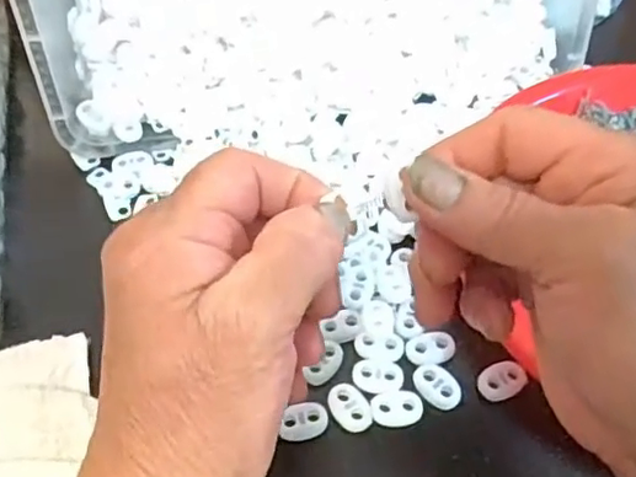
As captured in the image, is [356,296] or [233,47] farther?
[233,47]

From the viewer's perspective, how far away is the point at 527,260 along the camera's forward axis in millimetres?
210

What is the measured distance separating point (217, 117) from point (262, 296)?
0.220 meters

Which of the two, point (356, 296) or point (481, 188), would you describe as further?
point (356, 296)

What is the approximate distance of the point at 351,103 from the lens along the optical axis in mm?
393

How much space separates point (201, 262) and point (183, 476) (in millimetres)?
57

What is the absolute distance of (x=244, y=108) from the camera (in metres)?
0.391

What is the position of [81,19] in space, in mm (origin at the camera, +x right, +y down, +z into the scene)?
(-131, -122, 393)

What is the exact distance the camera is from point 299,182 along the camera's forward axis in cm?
23.3

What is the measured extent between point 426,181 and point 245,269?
2.62 inches

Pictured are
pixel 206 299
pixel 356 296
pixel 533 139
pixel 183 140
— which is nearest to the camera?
pixel 206 299

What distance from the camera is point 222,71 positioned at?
1.311ft

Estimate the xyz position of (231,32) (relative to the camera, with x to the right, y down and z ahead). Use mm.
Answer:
(-48, -115, 396)

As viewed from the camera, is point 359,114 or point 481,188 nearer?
point 481,188

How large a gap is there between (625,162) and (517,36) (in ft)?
0.770

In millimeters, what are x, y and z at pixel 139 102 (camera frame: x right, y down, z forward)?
(-99, -75, 392)

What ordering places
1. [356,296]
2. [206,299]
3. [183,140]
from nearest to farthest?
[206,299]
[356,296]
[183,140]

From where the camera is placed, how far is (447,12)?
414 millimetres

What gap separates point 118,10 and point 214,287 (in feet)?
0.863

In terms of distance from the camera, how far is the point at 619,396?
20.0cm

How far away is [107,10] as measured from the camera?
0.396 meters

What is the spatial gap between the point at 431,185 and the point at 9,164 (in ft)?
0.875

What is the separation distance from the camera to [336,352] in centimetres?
32.4
